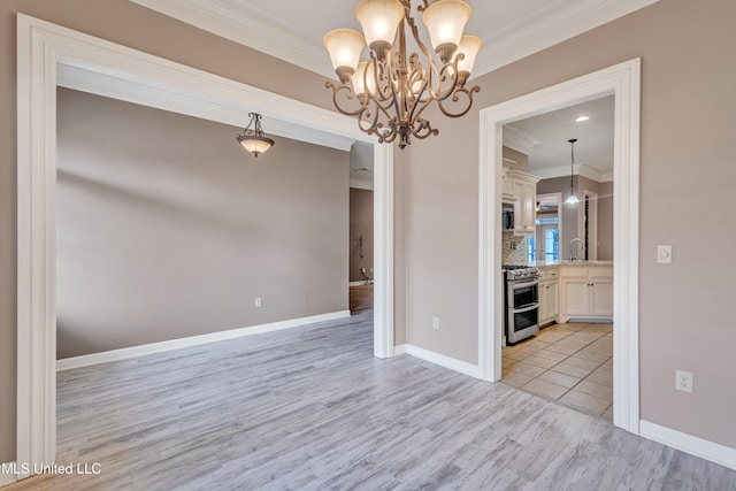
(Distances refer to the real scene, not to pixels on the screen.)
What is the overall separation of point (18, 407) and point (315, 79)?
304 centimetres

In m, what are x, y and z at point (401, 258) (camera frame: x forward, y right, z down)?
(3.74, 0.38, 0.14)

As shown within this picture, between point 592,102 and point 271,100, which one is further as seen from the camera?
point 592,102

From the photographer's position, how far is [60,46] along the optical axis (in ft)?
6.24

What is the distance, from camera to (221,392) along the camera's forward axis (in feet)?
9.38

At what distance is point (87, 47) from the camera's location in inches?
78.2

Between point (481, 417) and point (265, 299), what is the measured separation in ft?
10.9

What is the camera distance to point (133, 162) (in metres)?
3.76

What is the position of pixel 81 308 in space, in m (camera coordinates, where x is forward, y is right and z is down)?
(3.47, -2.98, 0.66)

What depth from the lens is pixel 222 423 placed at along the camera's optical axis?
2.37 metres

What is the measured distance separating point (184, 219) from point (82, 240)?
1.00 metres

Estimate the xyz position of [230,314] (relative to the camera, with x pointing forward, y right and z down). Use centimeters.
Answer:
(448, -184, 93)

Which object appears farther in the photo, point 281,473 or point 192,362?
point 192,362

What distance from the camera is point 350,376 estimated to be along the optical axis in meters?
3.18

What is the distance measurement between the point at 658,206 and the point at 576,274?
11.8ft

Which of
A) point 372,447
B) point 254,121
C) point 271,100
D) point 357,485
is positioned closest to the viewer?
point 357,485

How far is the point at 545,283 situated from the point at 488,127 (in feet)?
9.79

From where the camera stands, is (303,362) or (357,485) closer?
(357,485)

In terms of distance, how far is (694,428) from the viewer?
2020mm

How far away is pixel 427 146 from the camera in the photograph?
3.55m

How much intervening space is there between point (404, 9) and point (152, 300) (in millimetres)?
3953

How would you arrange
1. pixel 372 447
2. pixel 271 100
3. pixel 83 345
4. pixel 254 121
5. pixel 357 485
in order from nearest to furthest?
1. pixel 357 485
2. pixel 372 447
3. pixel 271 100
4. pixel 83 345
5. pixel 254 121

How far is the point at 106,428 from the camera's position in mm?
2316
